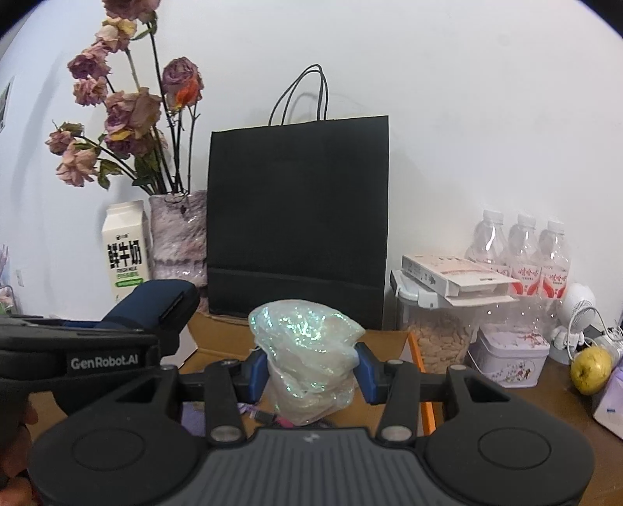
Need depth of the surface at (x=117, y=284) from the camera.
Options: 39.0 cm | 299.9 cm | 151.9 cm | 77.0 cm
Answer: 39.0 cm
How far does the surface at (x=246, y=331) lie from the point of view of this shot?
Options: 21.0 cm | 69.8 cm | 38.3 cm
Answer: 38.3 cm
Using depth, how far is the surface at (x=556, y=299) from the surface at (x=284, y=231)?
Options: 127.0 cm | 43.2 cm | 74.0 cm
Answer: 43.2 cm
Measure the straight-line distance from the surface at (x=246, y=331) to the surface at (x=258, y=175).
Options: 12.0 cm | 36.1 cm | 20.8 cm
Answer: 20.8 cm
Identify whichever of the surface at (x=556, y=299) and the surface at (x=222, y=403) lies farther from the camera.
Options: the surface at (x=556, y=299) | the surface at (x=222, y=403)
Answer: the surface at (x=556, y=299)
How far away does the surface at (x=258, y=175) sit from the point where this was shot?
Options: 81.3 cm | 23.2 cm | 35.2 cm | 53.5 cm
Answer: 35.2 cm
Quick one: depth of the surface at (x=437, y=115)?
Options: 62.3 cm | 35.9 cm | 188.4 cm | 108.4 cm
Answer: 35.9 cm
